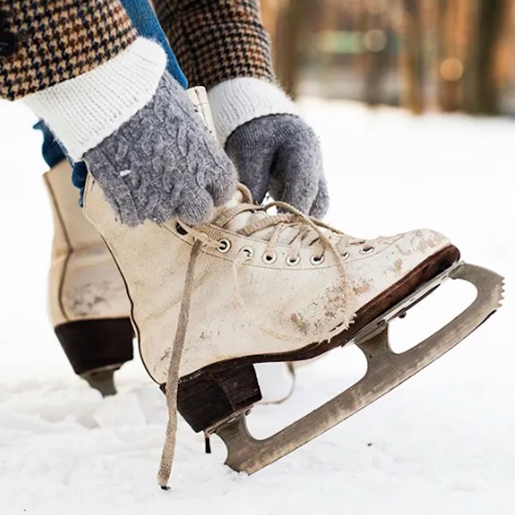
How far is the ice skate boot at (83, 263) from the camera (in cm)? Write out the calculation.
Edges: (55, 164), (113, 395)
Real size ≈ 38.9 cm
Size in pixels = √((113 - 55)² + (395 - 164)²) = 238 px
Focal length ≈ 810 px
Distance = focal length · real size / size in pixels = 810 · 38.9 / 238 = 132.4 cm
